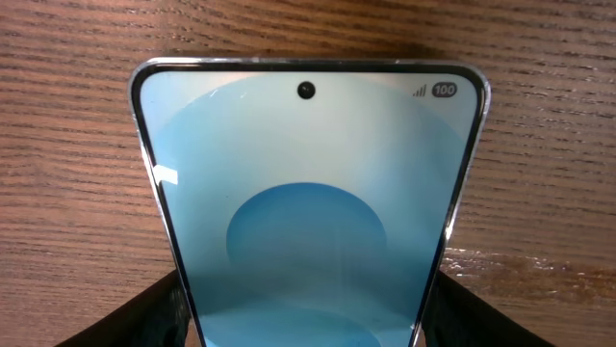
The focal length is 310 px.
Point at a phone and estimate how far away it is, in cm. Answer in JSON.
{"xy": [309, 152], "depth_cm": 6.3}
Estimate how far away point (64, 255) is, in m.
0.092
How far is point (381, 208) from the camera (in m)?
0.069
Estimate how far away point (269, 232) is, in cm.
7.3
